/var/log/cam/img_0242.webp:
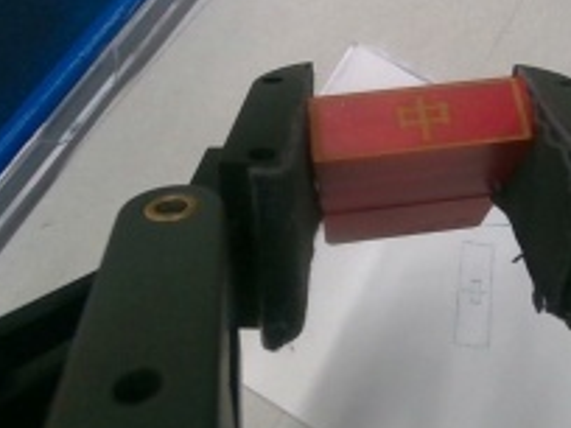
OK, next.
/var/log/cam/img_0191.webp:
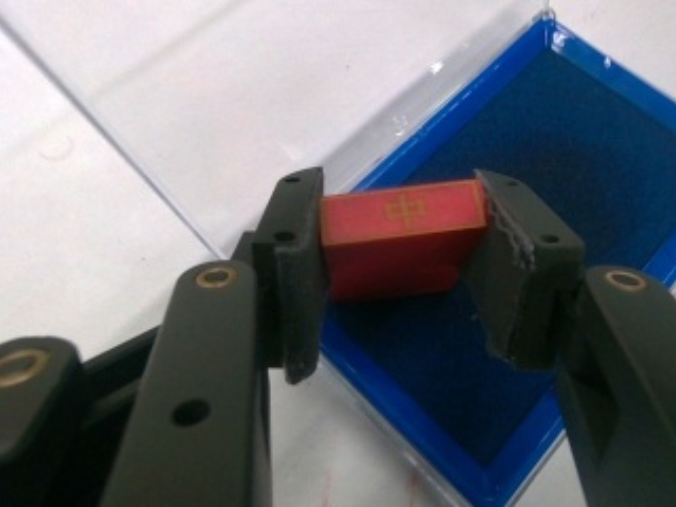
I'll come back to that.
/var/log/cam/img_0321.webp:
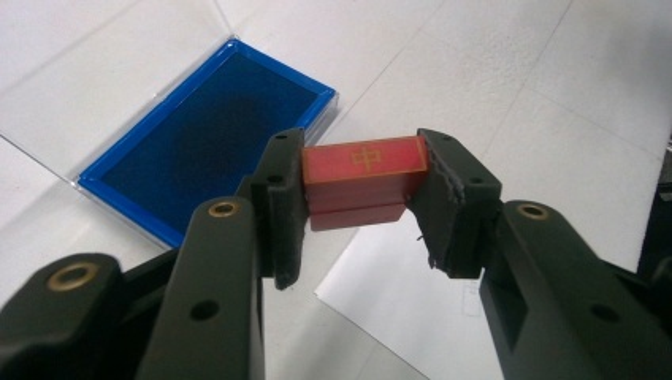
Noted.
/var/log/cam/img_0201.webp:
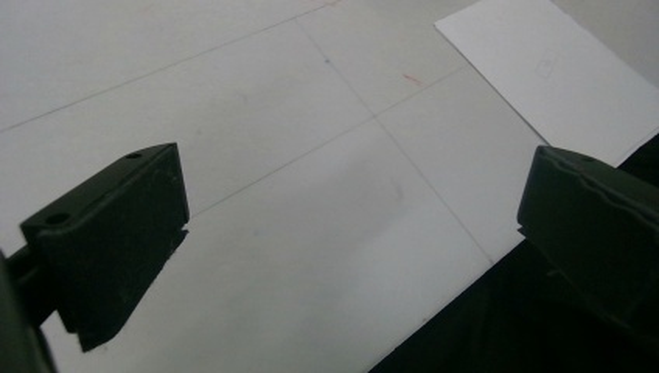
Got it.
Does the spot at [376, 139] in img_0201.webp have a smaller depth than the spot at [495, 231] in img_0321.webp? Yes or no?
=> no
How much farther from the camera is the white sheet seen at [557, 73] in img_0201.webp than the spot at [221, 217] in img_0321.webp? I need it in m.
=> 0.16 m
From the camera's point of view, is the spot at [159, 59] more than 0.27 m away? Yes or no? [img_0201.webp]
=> no
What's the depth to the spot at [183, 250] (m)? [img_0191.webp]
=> 0.15 m
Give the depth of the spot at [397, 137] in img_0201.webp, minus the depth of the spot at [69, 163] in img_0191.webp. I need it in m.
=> 0.04 m
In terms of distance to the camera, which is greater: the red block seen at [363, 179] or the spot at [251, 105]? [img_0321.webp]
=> the spot at [251, 105]
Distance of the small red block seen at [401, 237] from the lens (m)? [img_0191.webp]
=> 0.10 m
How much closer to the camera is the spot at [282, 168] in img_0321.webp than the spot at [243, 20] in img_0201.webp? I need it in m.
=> 0.13 m
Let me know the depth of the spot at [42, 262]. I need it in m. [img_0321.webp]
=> 0.18 m
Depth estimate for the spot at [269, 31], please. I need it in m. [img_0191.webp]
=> 0.18 m
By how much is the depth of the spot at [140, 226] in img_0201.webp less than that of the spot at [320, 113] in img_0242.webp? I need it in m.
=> 0.03 m
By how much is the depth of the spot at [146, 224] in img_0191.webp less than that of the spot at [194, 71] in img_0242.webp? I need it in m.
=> 0.05 m
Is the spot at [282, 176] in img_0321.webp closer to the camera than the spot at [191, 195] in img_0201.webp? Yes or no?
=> yes
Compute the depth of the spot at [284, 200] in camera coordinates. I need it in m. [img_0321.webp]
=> 0.08 m
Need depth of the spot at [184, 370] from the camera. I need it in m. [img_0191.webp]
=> 0.06 m
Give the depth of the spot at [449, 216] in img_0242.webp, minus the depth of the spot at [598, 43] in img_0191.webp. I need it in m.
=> -0.05 m
